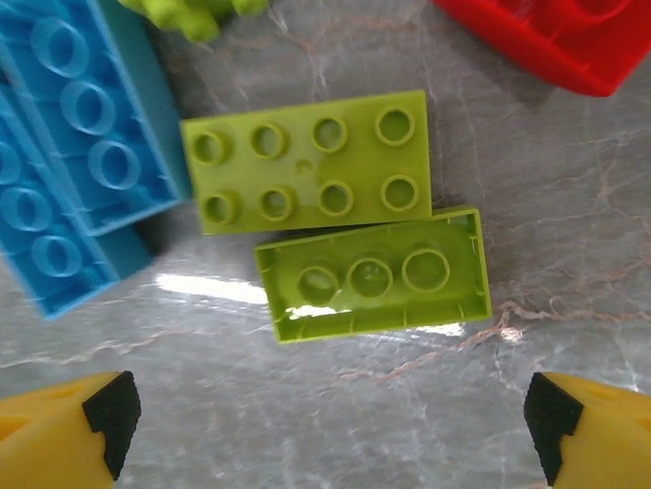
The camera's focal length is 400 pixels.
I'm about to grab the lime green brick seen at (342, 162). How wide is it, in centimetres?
I'd say 3 cm.
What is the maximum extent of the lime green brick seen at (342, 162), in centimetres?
Roughly 6 cm at its longest.
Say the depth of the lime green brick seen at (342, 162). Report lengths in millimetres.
Roughly 101 mm from the viewpoint.
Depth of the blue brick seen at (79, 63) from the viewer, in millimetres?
I'd say 105 mm.
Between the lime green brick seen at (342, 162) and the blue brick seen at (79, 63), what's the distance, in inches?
It comes to 3 in.
